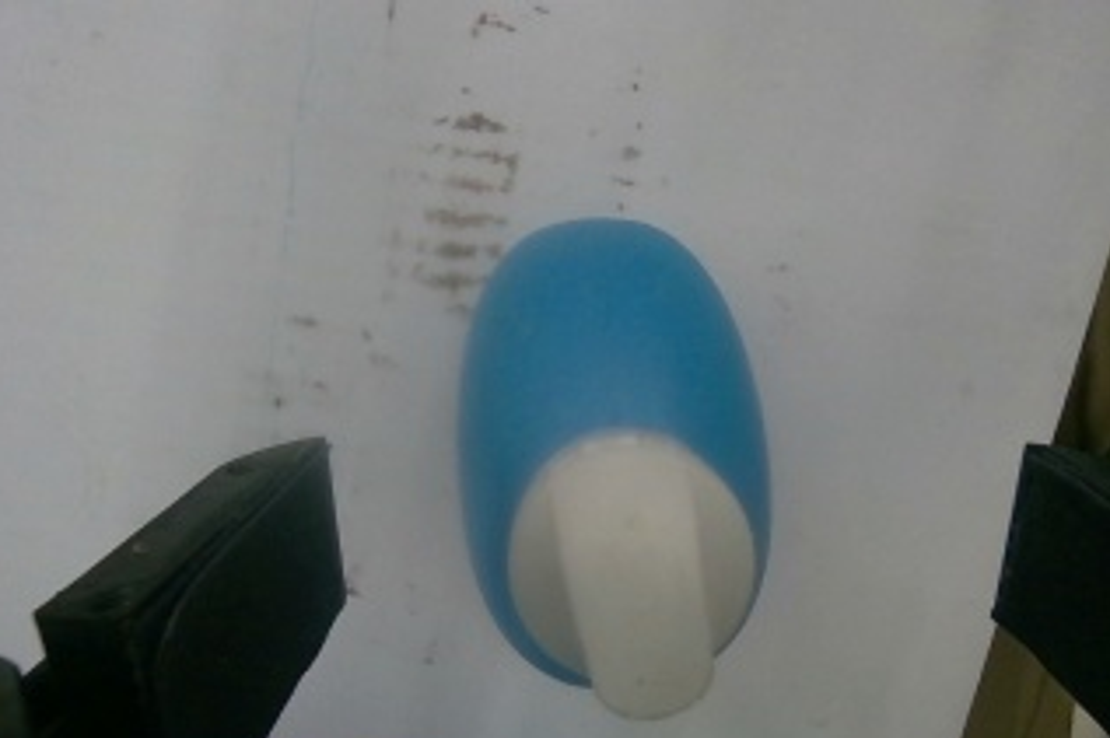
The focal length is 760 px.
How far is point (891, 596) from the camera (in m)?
0.30
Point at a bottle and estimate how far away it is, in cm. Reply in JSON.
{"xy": [611, 414], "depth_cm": 11.3}
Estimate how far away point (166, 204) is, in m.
0.27
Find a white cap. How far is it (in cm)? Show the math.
Position in the image: (632, 540)
Edges: (535, 479), (722, 643)
Apparent size = sqrt((722 - 535)**2 + (643 - 479)**2) = 249 px
Real size ~ 3.3 cm
Distance = focal length * real size / apparent size = 760 * 3.3 / 249 = 10.1 cm
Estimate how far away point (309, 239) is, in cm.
27.1
